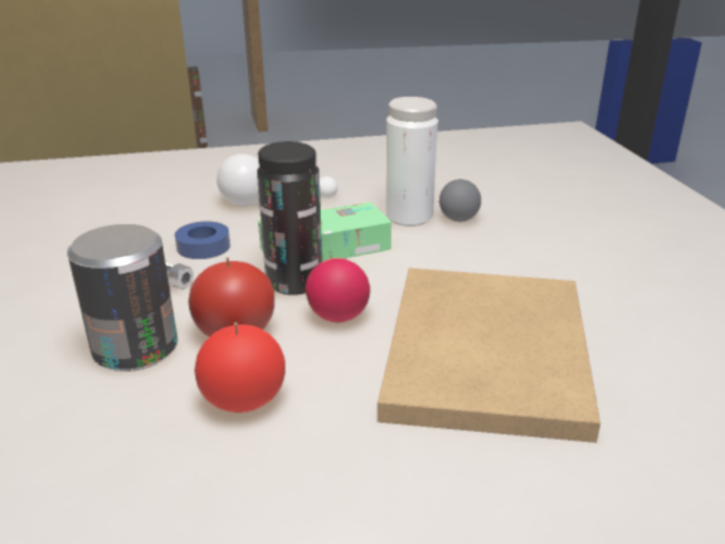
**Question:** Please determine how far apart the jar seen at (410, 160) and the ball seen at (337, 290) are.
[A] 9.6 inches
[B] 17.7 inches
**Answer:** [A]

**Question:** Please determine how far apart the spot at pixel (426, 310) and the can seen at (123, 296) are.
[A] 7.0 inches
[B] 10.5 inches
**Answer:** [B]

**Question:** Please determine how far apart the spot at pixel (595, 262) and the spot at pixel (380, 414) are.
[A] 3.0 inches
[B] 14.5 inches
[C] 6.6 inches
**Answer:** [B]

